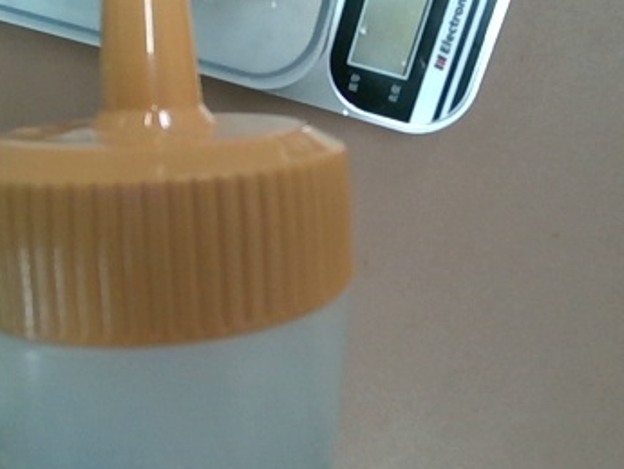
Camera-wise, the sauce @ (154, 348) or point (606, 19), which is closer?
the sauce @ (154, 348)
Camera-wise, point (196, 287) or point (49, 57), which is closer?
point (196, 287)
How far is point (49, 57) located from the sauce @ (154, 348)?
233 millimeters
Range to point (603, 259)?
278 millimeters
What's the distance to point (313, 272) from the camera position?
253 millimeters
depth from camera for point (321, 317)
290 millimeters
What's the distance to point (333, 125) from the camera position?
269 millimeters
